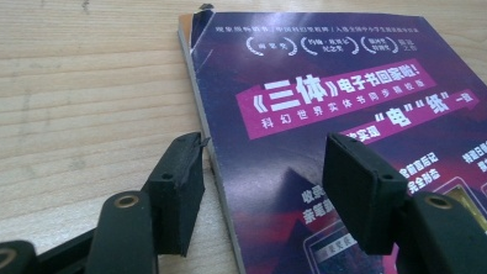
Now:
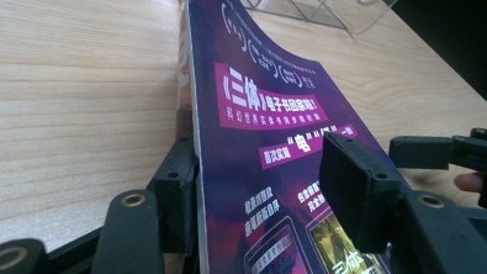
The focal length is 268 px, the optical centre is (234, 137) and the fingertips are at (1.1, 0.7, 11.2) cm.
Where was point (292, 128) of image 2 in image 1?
[383, 103]
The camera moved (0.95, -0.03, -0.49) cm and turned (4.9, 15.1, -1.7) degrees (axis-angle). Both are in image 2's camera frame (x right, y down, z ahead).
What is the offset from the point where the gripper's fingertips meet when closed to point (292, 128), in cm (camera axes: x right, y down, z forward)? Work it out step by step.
Match in image 1: (383, 103)
Lens distortion: small
Corrected for the turn = (383, 103) rotated by (-4.9, -15.1, 1.7) degrees = (301, 131)
Disparity in x = 301 − 292 = 9 px, too small to triangulate
Depth by eye ≈ 16.8 cm
Right of the camera = (x − centre x) × depth / focal length = (292 − 234) × 16.8 / 268 = 3.6 cm
Down from the camera = (y − centre y) × depth / focal length = (128 − 137) × 16.8 / 268 = -0.6 cm
Offset = (right, down, depth) − fingertips = (3.6, -0.6, 16.8) − (1.1, 0.7, 11.2) = (2.5, -1.3, 5.6) cm
If I closed now, would that point be between the fingertips? no
